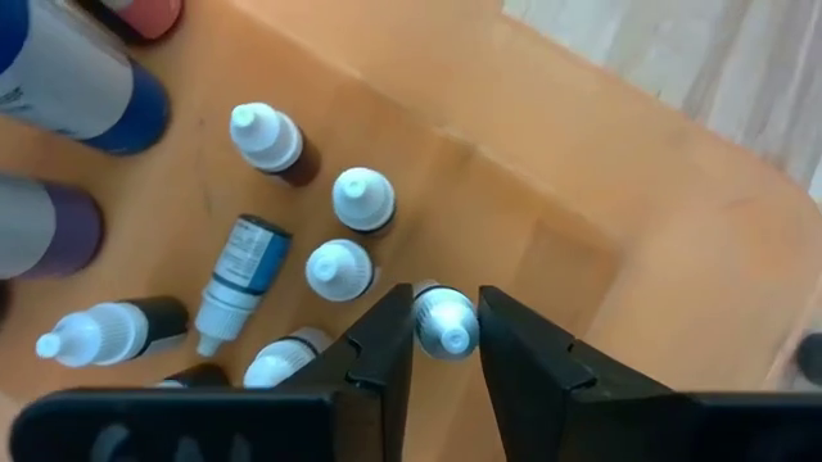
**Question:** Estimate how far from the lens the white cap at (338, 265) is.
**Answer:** 10.4 cm

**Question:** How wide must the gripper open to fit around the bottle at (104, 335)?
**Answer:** 1.7 cm

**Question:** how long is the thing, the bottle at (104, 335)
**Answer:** 4.5 cm

